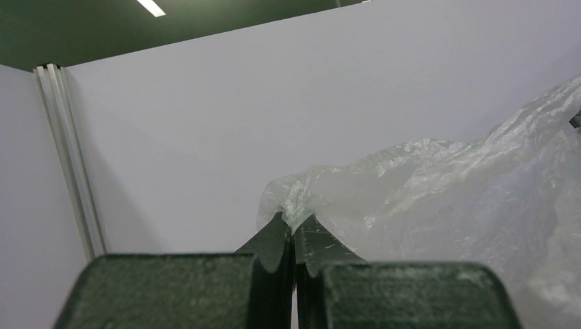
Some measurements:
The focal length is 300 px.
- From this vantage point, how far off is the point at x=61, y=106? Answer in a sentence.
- The distance from the camera to the point at x=61, y=106 is 53.8 cm.
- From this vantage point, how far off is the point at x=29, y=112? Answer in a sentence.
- The distance from the camera to the point at x=29, y=112 is 50.0 cm.
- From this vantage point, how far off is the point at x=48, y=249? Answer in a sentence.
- The distance from the camera to the point at x=48, y=249 is 48.1 cm.
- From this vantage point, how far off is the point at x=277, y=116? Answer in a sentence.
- The distance from the camera to the point at x=277, y=116 is 55.2 cm.
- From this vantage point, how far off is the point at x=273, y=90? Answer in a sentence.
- The distance from the camera to the point at x=273, y=90 is 54.8 cm.
